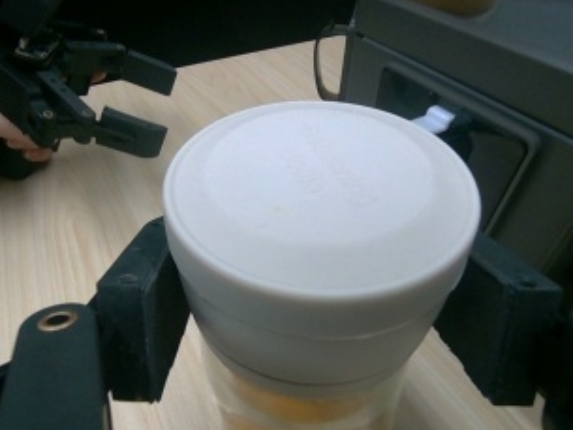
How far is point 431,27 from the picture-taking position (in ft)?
0.58

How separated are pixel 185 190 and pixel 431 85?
15.3cm

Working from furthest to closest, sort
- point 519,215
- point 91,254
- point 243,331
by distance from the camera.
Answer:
point 91,254 > point 519,215 > point 243,331

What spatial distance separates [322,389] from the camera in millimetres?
67

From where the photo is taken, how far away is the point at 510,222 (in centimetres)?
17.6

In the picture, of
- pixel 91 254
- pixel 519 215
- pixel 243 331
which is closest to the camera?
pixel 243 331

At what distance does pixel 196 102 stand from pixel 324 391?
1.175ft

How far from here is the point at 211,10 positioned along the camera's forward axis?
0.55 meters

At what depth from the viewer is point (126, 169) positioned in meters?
0.32

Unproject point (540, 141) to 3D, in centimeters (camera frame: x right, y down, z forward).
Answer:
(9.2, -2.7, 15.3)

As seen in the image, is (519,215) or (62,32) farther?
(62,32)

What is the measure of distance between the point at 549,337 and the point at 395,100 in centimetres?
15.9

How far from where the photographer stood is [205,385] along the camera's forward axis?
7.53 inches

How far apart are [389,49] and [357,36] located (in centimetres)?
2.4

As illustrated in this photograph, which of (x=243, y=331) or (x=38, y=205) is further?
(x=38, y=205)

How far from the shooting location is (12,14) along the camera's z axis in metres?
0.23

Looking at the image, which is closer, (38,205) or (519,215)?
(519,215)

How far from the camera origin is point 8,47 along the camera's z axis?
237 millimetres

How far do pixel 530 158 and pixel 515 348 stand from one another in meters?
0.11

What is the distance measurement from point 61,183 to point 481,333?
1.024 ft

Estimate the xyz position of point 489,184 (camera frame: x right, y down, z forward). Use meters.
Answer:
(0.086, -0.013, 0.178)

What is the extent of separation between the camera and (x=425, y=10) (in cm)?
18.4

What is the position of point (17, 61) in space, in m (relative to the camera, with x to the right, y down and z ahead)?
(-0.160, -0.092, 0.235)
